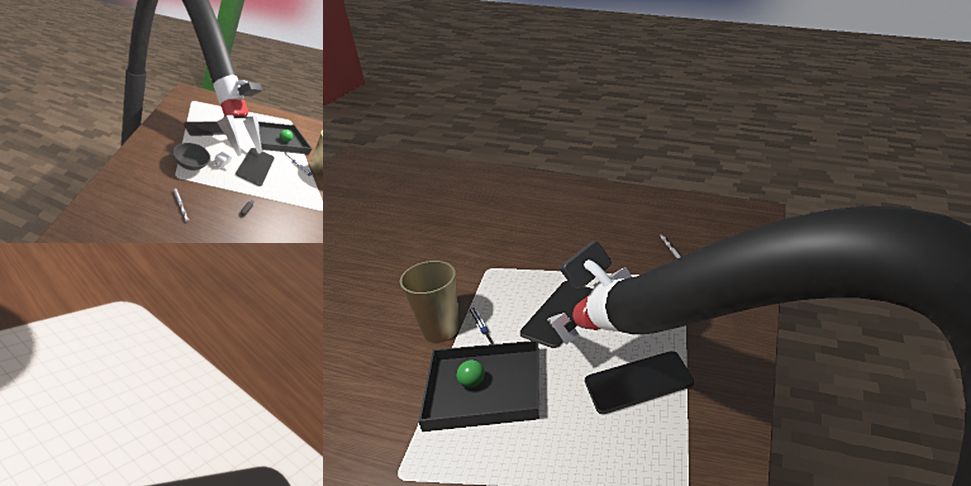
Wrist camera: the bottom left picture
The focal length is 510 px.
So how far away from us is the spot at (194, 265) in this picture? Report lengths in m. roughly 0.405 meters
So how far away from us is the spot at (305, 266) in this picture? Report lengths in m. roughly 0.452 meters
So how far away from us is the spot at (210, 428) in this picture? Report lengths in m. roughly 0.259 meters
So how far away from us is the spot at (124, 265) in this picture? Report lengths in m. roughly 0.380 meters
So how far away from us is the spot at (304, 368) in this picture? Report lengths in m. roughly 0.323 meters
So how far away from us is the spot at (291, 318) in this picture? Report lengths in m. roughly 0.370 meters
